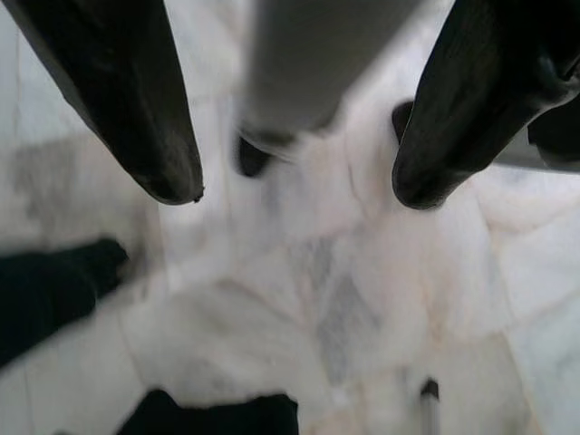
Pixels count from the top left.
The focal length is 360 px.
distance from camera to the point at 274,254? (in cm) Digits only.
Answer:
62.7
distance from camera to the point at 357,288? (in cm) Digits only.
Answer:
63.1
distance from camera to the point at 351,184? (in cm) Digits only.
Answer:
63.3
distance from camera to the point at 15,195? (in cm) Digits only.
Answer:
60.8
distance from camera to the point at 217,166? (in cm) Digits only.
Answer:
62.5
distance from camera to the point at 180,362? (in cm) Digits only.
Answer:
61.8
